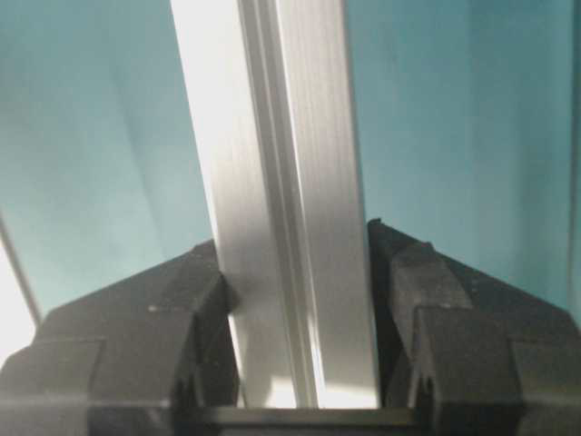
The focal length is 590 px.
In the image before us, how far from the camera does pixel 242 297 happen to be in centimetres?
11.3

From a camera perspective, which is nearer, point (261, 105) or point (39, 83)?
point (261, 105)

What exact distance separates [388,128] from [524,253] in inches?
5.89

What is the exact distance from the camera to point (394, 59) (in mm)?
411

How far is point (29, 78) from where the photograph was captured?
0.42 meters

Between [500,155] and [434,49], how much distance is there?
94mm

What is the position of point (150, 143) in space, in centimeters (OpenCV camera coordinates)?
(-10.3, -6.3, 44.4)

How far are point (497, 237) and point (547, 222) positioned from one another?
0.128 feet

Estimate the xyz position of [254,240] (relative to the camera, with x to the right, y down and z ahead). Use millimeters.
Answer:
(-6, 2, 108)

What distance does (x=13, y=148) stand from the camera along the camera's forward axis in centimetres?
44.2

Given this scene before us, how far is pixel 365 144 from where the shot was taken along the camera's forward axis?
438 millimetres

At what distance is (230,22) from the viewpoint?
0.315ft

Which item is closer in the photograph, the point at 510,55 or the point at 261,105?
the point at 261,105

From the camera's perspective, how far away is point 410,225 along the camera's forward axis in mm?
460

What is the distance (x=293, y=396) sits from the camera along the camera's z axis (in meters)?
0.12

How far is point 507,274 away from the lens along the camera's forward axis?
47.3cm

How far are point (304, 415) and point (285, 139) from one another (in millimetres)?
49

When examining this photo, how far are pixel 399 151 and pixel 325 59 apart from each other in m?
0.35

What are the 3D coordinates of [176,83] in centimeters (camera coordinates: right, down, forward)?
(-7.8, -10.2, 42.0)

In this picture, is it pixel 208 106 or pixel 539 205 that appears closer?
pixel 208 106

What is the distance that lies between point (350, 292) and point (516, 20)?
35.3 cm
